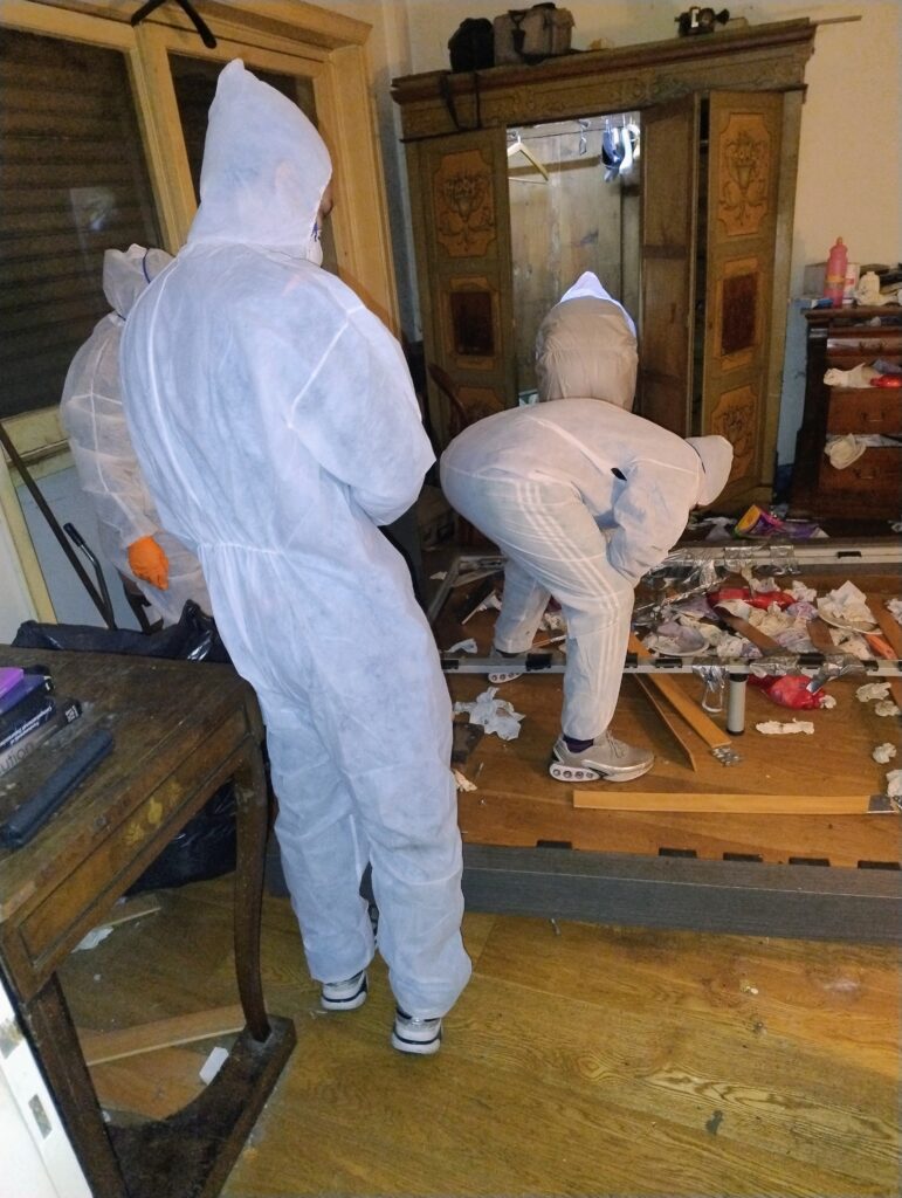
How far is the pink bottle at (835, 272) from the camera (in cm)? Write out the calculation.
Edges: (840, 237), (832, 306)
Actual span ≈ 31.2 cm
Span in the image = √((840 - 832)² + (306 - 237)²) = 69 px
Focal length ≈ 830 px
Distance from the camera = focal length · actual span / span in the image = 830 · 31.2 / 69 = 375.3 cm
